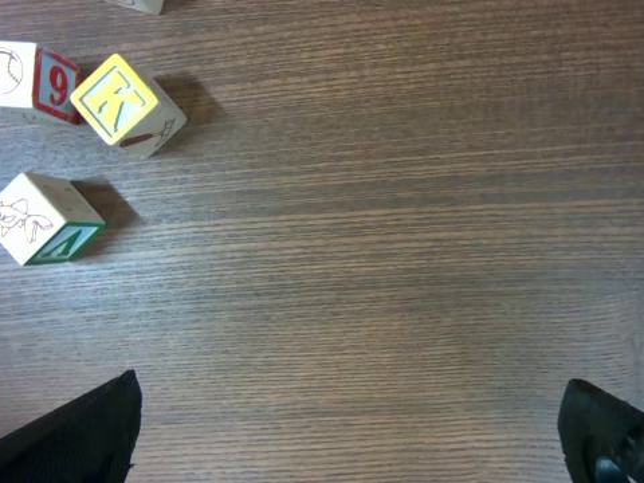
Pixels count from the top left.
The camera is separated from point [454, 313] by 20.6 centimetres.
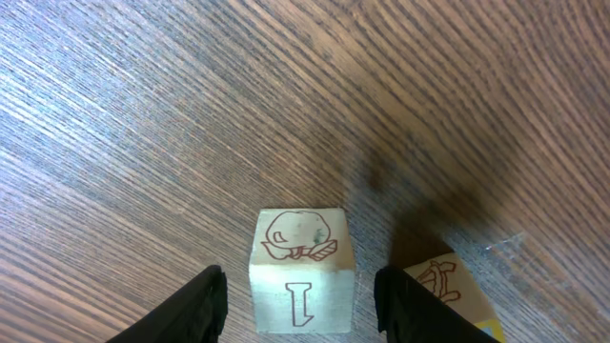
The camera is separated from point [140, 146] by 10.2 centimetres.
